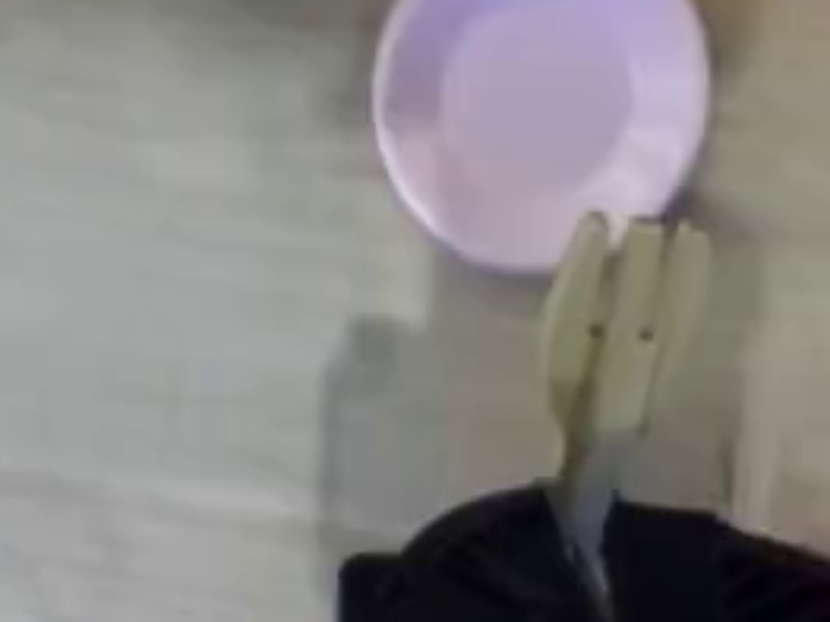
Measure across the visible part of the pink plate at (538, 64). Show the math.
Real size ≈ 8.0 cm
Edge pixels: (385, 166), (692, 4)
Size in pixels = √((692 - 385)² + (166 - 4)²) = 347 px
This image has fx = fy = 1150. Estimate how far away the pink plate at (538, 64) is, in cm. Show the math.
Depth = focal length × real size / size in pixels = 1150 × 8.0 / 347 = 26.5 cm
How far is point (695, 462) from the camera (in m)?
0.305
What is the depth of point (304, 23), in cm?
28.1
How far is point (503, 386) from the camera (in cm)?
30.1
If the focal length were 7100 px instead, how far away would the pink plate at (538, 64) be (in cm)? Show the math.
Depth = focal length × real size / size in pixels = 7100 × 8.0 / 347 = 163.7 cm
